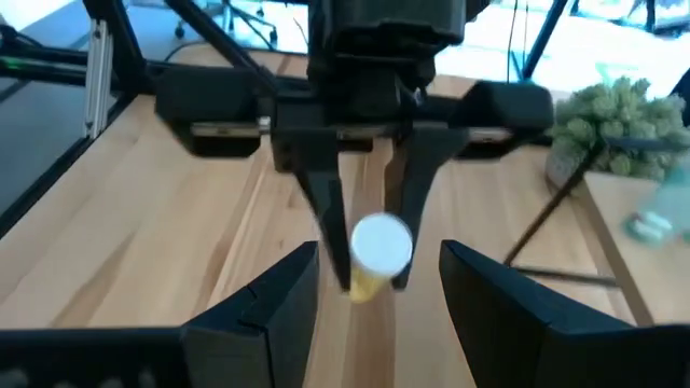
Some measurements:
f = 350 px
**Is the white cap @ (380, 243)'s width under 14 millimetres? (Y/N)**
N

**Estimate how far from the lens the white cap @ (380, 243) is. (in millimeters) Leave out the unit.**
149

